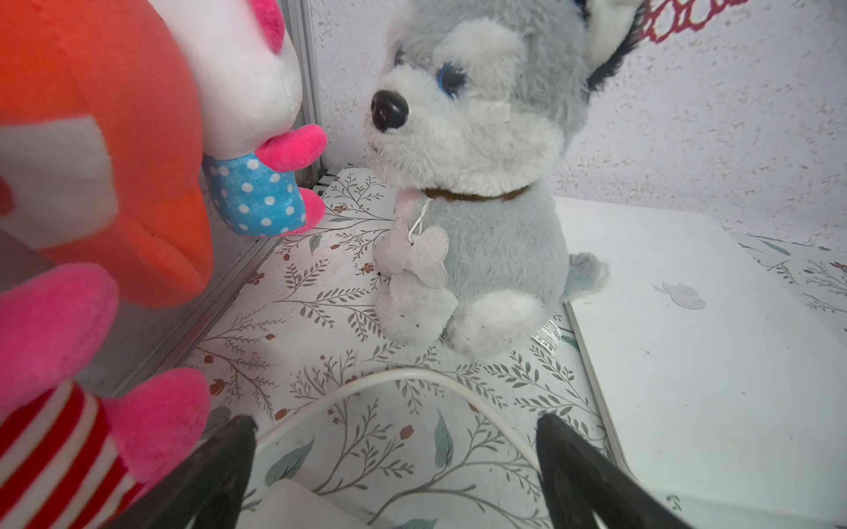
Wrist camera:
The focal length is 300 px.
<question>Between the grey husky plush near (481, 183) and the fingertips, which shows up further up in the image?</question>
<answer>the grey husky plush near (481, 183)</answer>
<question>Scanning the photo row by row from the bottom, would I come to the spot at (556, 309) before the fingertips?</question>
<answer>no</answer>
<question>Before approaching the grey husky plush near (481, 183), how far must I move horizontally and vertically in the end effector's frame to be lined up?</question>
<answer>right by 4 cm / up by 5 cm</answer>
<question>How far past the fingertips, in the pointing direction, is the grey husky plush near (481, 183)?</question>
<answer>9 cm</answer>
